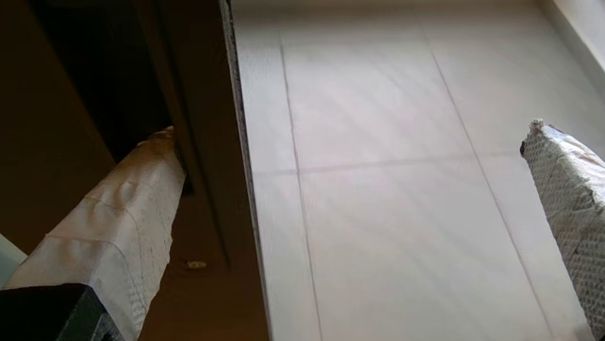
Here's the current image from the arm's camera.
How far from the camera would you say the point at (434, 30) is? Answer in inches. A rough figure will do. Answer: about 71 in
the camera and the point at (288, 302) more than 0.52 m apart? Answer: yes
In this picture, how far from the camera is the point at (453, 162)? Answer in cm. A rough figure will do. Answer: about 143 cm
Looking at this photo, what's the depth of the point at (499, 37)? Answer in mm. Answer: about 1792 mm
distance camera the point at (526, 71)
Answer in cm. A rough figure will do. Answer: about 169 cm
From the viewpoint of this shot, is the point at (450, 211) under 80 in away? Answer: yes
